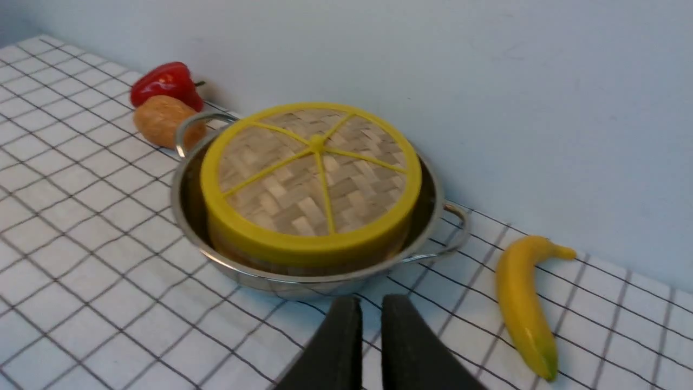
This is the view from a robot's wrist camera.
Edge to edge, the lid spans 8.4 inches.
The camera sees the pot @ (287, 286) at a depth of 16.9 inches.
